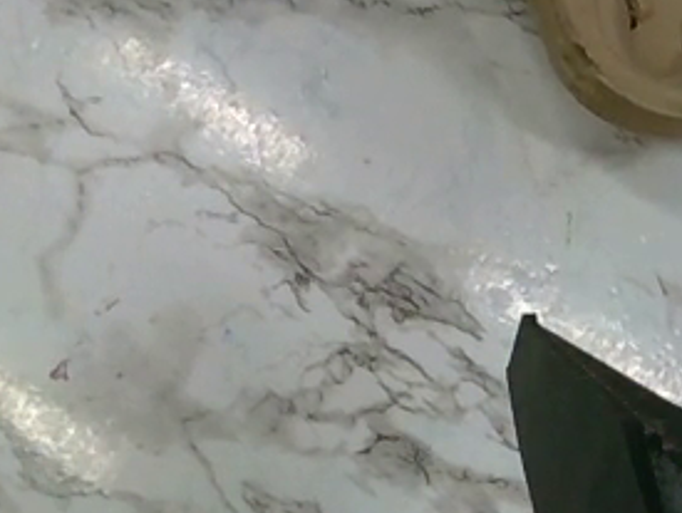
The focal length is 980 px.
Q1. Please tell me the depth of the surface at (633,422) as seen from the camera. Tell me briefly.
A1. Close to 10.6 cm.

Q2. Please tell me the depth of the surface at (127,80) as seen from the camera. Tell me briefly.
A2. Close to 36.6 cm.

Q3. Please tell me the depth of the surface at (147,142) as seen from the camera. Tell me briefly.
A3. Close to 36.3 cm.

